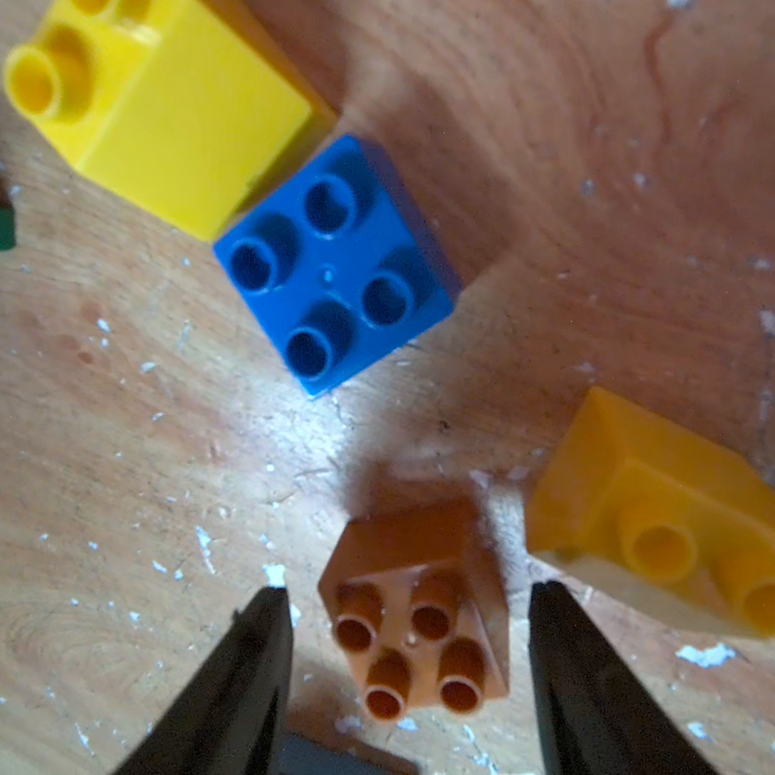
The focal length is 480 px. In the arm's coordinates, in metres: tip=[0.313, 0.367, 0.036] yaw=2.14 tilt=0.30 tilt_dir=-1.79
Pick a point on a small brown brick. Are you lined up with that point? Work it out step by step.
Small brown brick: pixel (419, 609)
Where the gripper would land: (412, 610)
Error right in the picture: about 0.002 m
Error up in the picture: about 0.002 m
Picture right, in the arm's axes = (cos(yaw), sin(yaw)) = (cos(2.14), sin(2.14)) = (-0.539, 0.842)
Picture up, in the arm's axes = (-sin(yaw), cos(yaw)) = (-0.842, -0.539)
Move = error right * picture right + error up * picture up = 0.002 * (-0.539, 0.842) + 0.002 * (-0.842, -0.539) = (-0.003, 0.001) m
Goal = tip + move = (0.313, 0.367) + (-0.003, 0.001) = (0.310, 0.368) m
Length of the move = sqrt((-0.003)^2 + 0.001^2) = 0.003 m
Lined up (within 0.02 m)? 0.003 < 0.02, so yes
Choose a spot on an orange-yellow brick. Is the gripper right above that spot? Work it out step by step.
Orange-yellow brick: pixel (672, 535)
Where the gripper would land: (412, 610)
Error right in the picture: about 0.042 m
Error up in the picture: about 0.030 m
Picture right, in the arm's axes = (cos(yaw), sin(yaw)) = (cos(2.14), sin(2.14)) = (-0.539, 0.842)
Picture up, in the arm's axes = (-sin(yaw), cos(yaw)) = (-0.842, -0.539)
Move = error right * picture right + error up * picture up = 0.042 * (-0.539, 0.842) + 0.030 * (-0.842, -0.539) = (-0.048, 0.019) m
Goal = tip + move = (0.313, 0.367) + (-0.048, 0.019) = (0.265, 0.386) m
Length of the move = sqrt((-0.048)^2 + 0.019^2) = 0.052 m
Lined up (within 0.02 m)? 0.052 >= 0.02, so no
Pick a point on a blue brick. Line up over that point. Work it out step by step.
Blue brick: pixel (336, 266)
Where the gripper would land: (412, 610)
Error right in the picture: about -0.013 m
Error up in the picture: about 0.064 m
Picture right, in the arm's axes = (cos(yaw), sin(yaw)) = (cos(2.14), sin(2.14)) = (-0.539, 0.842)
Picture up, in the arm's axes = (-sin(yaw), cos(yaw)) = (-0.842, -0.539)
Move = error right * picture right + error up * picture up = -0.013 * (-0.539, 0.842) + 0.064 * (-0.842, -0.539) = (-0.047, -0.045) m
Goal = tip + move = (0.313, 0.367) + (-0.047, -0.045) = (0.266, 0.322) m
Length of the move = sqrt((-0.047)^2 + (-0.045)^2) = 0.065 m
Already lined up (within 0.02 m)? 0.065 >= 0.02, so no
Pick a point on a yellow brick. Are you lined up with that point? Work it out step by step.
Yellow brick: pixel (156, 84)
Where the gripper would land: (412, 610)
Error right in the picture: about -0.038 m
Error up in the picture: about 0.089 m
Picture right, in the arm's axes = (cos(yaw), sin(yaw)) = (cos(2.14), sin(2.14)) = (-0.539, 0.842)
Picture up, in the arm's axes = (-sin(yaw), cos(yaw)) = (-0.842, -0.539)
Move = error right * picture right + error up * picture up = -0.038 * (-0.539, 0.842) + 0.089 * (-0.842, -0.539) = (-0.054, -0.080) m
Goal = tip + move = (0.313, 0.367) + (-0.054, -0.080) = (0.259, 0.287) m
Length of the move = sqrt((-0.054)^2 + (-0.080)^2) = 0.097 m
Lined up (within 0.02 m)? 0.097 >= 0.02, so no
